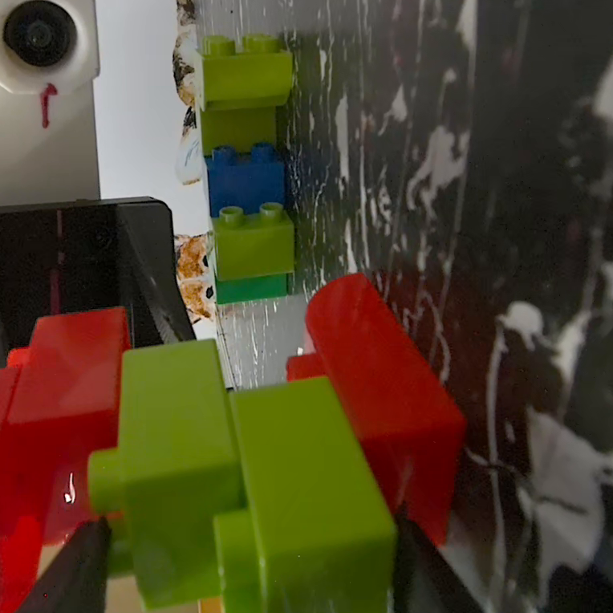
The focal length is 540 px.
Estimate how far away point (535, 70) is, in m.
0.062
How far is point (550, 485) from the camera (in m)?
0.068
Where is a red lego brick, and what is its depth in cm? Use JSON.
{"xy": [399, 408], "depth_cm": 9.1}
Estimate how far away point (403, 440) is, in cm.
8.7
